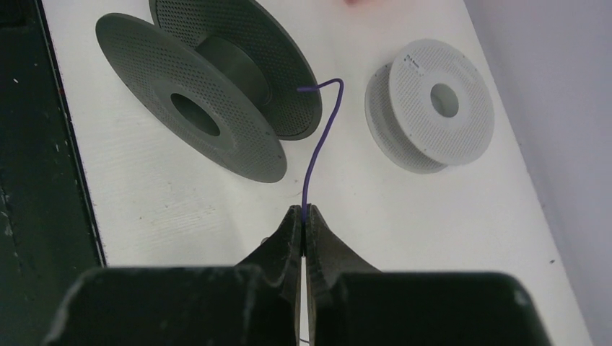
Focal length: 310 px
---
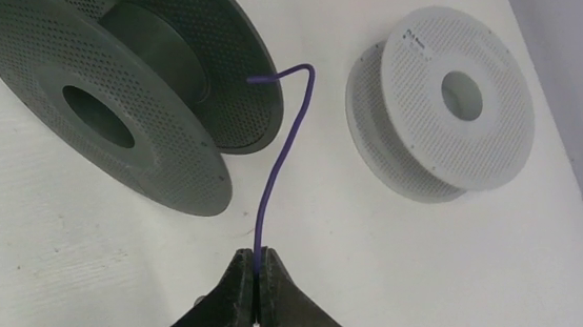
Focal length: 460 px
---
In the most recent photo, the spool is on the right.
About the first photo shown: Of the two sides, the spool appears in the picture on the right.
